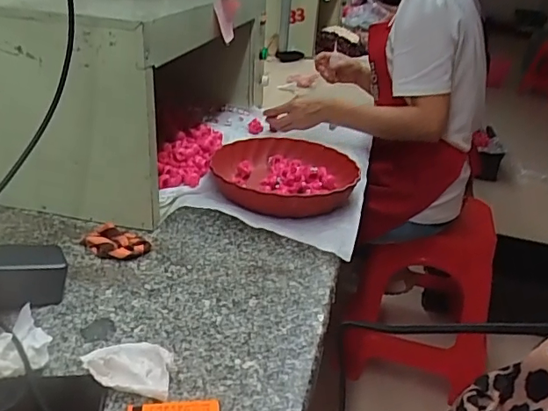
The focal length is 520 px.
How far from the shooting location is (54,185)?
2.429ft

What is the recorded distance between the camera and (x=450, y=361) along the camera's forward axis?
4.977 ft

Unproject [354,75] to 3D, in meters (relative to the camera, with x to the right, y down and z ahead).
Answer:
(0.213, -0.343, 1.365)

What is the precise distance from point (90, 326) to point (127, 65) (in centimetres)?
32.0

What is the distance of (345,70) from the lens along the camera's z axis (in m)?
1.347

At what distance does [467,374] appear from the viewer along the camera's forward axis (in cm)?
154.1

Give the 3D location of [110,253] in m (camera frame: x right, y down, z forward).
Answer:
(-0.214, 0.063, 0.674)

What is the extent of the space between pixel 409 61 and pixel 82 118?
0.667 meters

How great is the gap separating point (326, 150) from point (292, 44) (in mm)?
1088

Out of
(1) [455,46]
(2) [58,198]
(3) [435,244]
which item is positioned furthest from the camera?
(3) [435,244]

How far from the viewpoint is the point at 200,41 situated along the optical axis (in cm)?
82.5

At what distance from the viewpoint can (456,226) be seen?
1444 millimetres

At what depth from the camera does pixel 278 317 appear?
0.599 m

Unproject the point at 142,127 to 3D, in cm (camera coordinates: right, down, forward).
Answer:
(-17.5, -10.4, 68.7)

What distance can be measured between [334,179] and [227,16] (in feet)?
1.162

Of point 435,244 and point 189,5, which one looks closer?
point 189,5

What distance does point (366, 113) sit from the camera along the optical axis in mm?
1095

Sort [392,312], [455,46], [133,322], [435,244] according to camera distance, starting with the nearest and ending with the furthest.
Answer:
[133,322], [455,46], [435,244], [392,312]

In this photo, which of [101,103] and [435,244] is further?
[435,244]

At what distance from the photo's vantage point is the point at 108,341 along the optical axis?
54.3 centimetres

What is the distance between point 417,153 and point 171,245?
2.357ft

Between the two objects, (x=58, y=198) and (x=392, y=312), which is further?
(x=392, y=312)

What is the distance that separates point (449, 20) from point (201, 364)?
864mm
